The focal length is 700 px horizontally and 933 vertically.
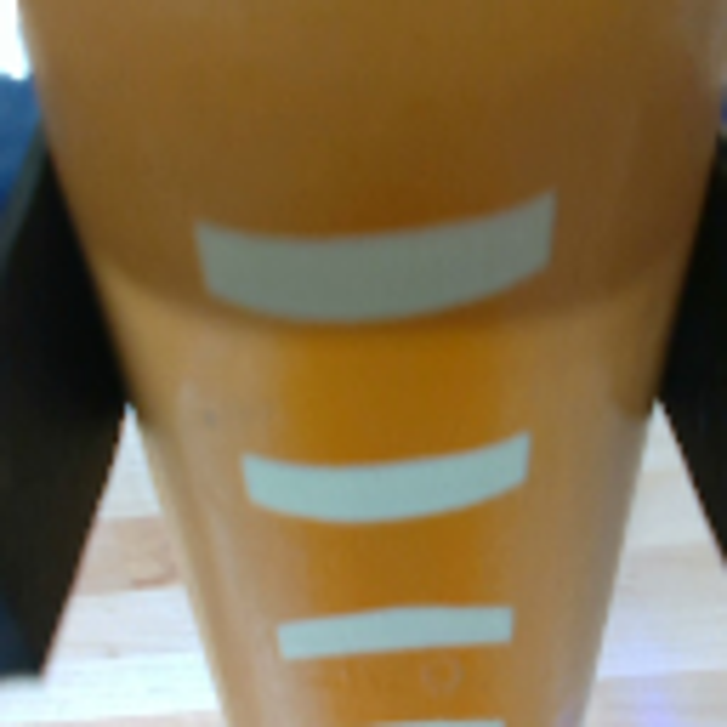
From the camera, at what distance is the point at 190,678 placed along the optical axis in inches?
14.47

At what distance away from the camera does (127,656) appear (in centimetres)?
35.8

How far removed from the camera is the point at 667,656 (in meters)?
0.36

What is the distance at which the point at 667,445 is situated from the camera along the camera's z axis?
29.3 cm

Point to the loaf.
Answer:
[383,372]

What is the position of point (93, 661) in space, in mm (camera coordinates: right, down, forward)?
(-138, 114, 360)

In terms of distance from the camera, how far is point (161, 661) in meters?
0.36

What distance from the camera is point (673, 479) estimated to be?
0.30 meters

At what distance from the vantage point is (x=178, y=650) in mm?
356

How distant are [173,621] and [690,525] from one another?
24.4 centimetres

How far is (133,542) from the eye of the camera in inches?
12.52

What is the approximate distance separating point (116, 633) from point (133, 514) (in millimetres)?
68

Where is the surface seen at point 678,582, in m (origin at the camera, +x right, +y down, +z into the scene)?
(0.148, 0.078, 0.333)
